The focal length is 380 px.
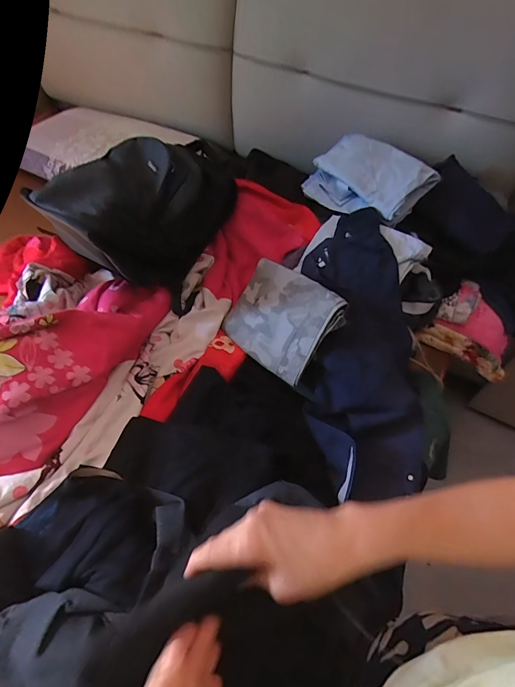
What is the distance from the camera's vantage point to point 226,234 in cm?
100.4

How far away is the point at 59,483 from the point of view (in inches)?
25.59

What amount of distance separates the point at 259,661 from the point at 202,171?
933 mm

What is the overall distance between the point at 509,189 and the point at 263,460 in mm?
1037

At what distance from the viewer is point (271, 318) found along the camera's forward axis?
83.3cm

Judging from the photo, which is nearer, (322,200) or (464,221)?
(464,221)

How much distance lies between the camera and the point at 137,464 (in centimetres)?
67.1

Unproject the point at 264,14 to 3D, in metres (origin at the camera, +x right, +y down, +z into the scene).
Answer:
(0.017, -0.865, 1.009)

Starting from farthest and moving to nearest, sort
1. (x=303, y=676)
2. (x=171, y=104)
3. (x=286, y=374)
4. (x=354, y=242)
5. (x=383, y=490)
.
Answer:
(x=171, y=104) → (x=354, y=242) → (x=286, y=374) → (x=383, y=490) → (x=303, y=676)

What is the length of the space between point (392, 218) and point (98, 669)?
0.925 metres

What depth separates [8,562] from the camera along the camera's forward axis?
0.568 m

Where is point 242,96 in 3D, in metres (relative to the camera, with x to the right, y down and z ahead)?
(-0.046, -0.750, 1.166)

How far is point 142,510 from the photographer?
1.992 feet

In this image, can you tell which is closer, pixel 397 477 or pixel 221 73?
pixel 397 477

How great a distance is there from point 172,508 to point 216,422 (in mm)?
166

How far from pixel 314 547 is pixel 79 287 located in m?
0.859

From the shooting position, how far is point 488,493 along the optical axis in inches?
12.63

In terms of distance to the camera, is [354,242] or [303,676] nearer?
[303,676]

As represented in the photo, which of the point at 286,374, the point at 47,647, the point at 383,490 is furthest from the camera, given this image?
the point at 286,374

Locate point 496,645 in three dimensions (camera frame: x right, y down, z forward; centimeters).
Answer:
(18.4, 23.2, 29.6)

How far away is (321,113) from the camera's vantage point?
109.9 cm

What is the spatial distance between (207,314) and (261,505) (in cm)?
62.0

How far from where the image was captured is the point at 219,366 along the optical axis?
0.834 metres
